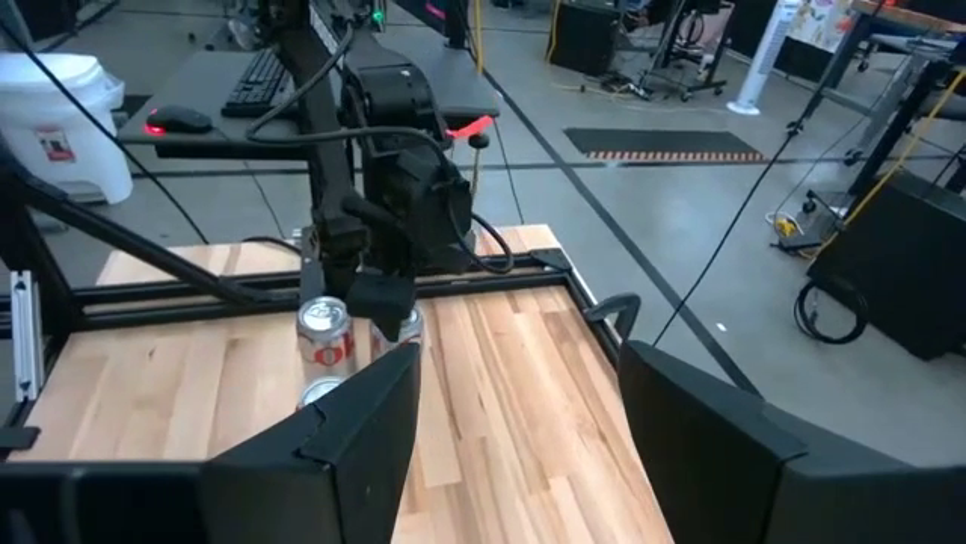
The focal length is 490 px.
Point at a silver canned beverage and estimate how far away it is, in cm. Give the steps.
Pixel: (326, 342)
Edges: (298, 342), (351, 335)
Size in the image = √((351 − 298)² + (342 − 335)²) = 53 px
True size ≈ 6.0 cm
Distance = focal length × true size / size in the image = 490 × 6.0 / 53 = 55.5 cm
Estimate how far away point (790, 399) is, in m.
1.807
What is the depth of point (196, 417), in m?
0.572
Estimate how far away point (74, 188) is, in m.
2.252
